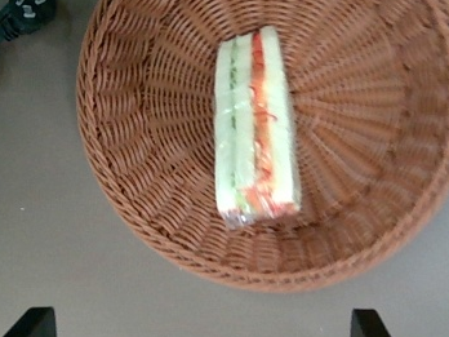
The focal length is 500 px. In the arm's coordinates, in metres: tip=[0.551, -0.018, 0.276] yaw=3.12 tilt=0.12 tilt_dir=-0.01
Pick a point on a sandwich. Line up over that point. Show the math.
Sandwich: pixel (259, 124)
Where the gripper would land: (253, 198)
Gap right in the picture ≈ 0.002 m
Gap up in the picture ≈ 0.043 m
Picture right, in the arm's axes = (cos(yaw), sin(yaw)) = (cos(3.12), sin(3.12)) = (-1.000, 0.022)
Picture up, in the arm's axes = (-sin(yaw), cos(yaw)) = (-0.022, -1.000)
Move = gap right * picture right + gap up * picture up = 0.002 * (-1.000, 0.022) + 0.043 * (-0.022, -1.000) = (-0.003, -0.043) m
Target = tip + move = (0.551, -0.018) + (-0.003, -0.043) = (0.548, -0.061) m
Length of the move = sqrt((-0.003)^2 + (-0.043)^2) = 0.043 m
Already lined up (within 0.02 m)? 0.043 >= 0.02, so no
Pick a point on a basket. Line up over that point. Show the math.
Basket: pixel (396, 5)
Where the gripper would land: (253, 198)
Gap right in the picture ≈ 0.099 m
Gap up in the picture ≈ 0.125 m
Picture right, in the arm's axes = (cos(yaw), sin(yaw)) = (cos(3.12), sin(3.12)) = (-1.000, 0.022)
Picture up, in the arm's axes = (-sin(yaw), cos(yaw)) = (-0.022, -1.000)
Move = gap right * picture right + gap up * picture up = 0.099 * (-1.000, 0.022) + 0.125 * (-0.022, -1.000) = (-0.102, -0.123) m
Target = tip + move = (0.551, -0.018) + (-0.102, -0.123) = (0.449, -0.141) m
Length of the move = sqrt((-0.102)^2 + (-0.123)^2) = 0.160 m
Already lined up (within 0.02 m)? 0.160 >= 0.02, so no
